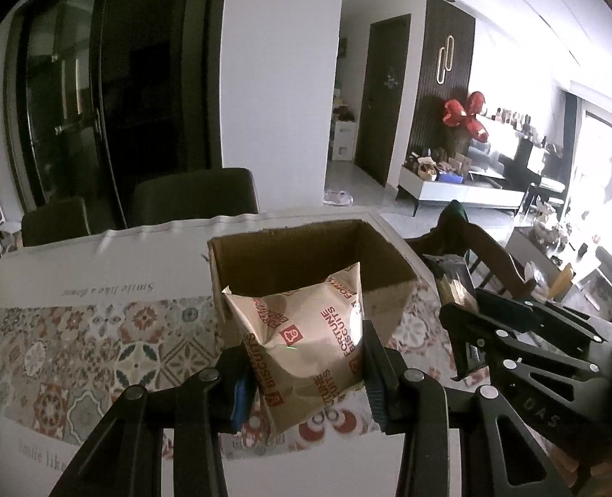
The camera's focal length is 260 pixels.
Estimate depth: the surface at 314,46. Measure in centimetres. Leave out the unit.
102.9
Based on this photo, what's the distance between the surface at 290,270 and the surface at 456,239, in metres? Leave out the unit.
0.520
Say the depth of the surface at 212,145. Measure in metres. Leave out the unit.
1.216
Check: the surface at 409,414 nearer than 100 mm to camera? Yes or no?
yes
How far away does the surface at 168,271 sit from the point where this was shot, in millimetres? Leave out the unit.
483
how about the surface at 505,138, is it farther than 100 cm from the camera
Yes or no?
yes
